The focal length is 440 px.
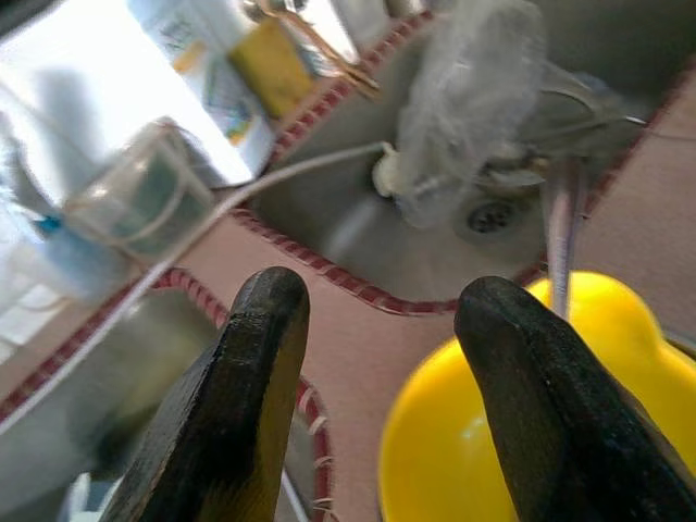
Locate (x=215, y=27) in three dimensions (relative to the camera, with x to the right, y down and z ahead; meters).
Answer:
(-0.148, -0.251, 0.472)

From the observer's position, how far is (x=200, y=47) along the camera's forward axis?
392 millimetres

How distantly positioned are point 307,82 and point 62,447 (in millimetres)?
469

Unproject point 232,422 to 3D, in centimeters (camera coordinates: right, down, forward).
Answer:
(-1.6, 2.1, 5.7)

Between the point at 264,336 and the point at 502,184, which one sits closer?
the point at 264,336

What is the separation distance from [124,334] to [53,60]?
260 millimetres

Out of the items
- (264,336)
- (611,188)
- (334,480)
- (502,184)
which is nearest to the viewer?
(264,336)

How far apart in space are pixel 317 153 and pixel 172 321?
23.8 centimetres

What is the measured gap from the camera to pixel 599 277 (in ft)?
0.532

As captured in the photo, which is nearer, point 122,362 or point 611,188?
point 611,188

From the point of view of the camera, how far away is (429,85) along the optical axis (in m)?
0.509

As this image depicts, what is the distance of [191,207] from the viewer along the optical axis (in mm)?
409

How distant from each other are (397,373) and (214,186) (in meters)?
0.308

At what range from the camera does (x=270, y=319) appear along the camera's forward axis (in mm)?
78

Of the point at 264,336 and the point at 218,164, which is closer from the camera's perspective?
the point at 264,336

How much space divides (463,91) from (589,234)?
1.042 ft

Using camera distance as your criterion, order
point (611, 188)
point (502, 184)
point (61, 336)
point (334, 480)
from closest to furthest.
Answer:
point (334, 480) < point (611, 188) < point (61, 336) < point (502, 184)

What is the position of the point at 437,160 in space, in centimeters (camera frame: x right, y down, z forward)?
(9.7, -11.2, 49.8)

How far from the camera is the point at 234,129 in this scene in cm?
42.3

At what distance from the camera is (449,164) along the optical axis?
1.614 feet

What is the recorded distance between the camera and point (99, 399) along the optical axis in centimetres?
43.2

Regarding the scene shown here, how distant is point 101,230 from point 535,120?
1.533 feet

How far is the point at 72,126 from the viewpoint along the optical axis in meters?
0.420
